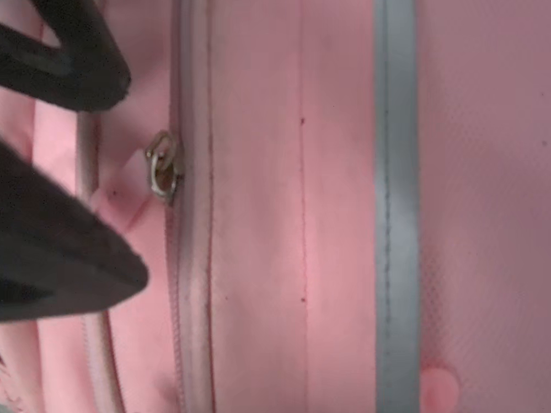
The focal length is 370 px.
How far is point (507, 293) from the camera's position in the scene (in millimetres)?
94

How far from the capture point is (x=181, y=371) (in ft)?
0.255

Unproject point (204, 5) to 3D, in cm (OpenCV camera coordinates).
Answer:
(-1.7, -4.4, 9.1)

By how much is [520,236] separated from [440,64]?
0.143ft

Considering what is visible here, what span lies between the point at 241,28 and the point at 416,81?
4.4cm

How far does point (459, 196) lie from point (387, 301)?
3.0cm

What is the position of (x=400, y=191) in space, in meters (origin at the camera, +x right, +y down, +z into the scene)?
(0.029, -0.003, 0.092)

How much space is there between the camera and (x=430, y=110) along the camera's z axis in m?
0.097

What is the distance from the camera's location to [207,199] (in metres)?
0.083

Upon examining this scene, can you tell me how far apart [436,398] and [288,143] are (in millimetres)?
65

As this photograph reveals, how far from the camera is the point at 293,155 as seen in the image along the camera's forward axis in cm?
9.1

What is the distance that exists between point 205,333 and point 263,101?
0.052 metres

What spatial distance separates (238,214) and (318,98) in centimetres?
3.3

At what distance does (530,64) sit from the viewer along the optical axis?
104mm

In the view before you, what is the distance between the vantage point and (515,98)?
0.333 ft

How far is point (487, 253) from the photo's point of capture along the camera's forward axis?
9.4 cm

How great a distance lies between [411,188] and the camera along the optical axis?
9.3cm

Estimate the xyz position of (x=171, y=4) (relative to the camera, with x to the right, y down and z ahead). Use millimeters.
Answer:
(-27, -47, 96)
